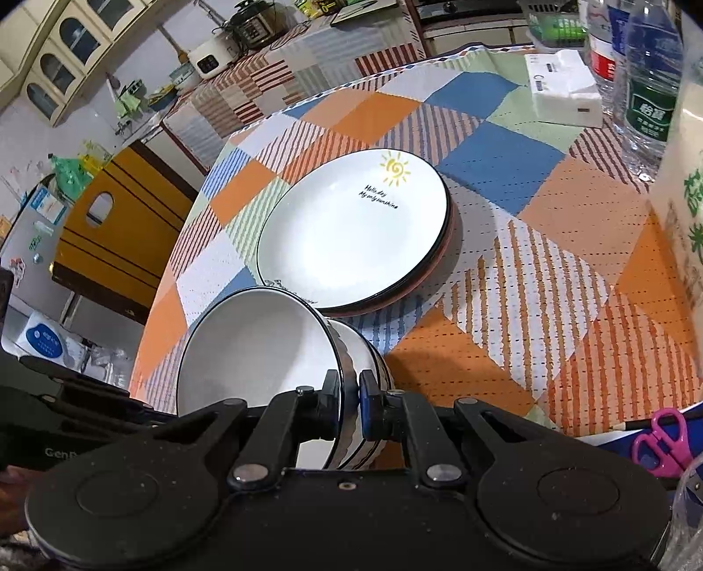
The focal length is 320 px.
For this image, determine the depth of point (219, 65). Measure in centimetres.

approximately 122.3 cm

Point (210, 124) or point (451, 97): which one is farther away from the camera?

point (210, 124)

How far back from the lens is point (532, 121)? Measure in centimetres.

approximately 32.2 cm

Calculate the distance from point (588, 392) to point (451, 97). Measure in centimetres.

approximately 44.4 cm

